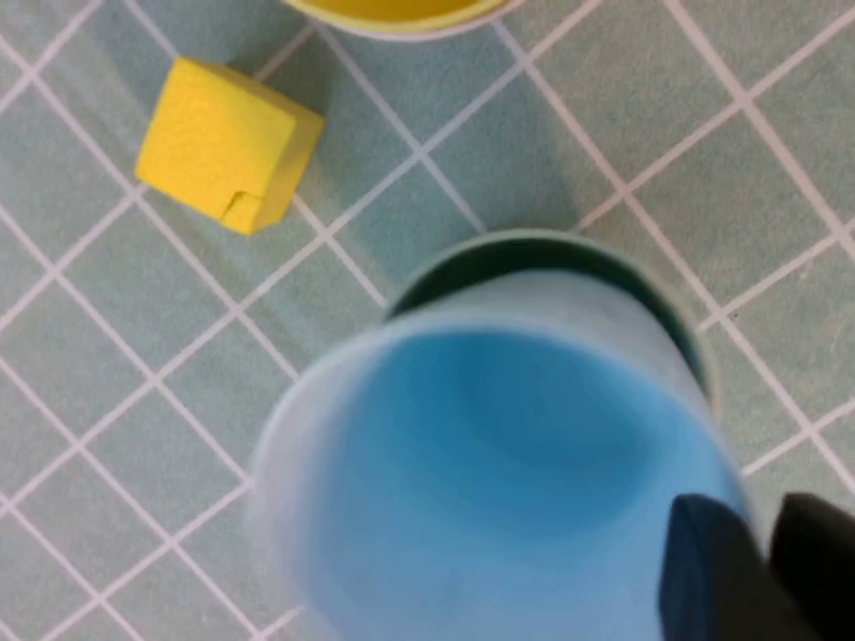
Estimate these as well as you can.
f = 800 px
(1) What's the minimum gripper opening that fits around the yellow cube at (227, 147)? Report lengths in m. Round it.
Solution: To grasp the yellow cube at (227, 147), the gripper must open about 0.05 meters.
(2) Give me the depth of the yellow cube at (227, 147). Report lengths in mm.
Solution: The yellow cube at (227, 147) lies at roughly 254 millimeters from the camera.
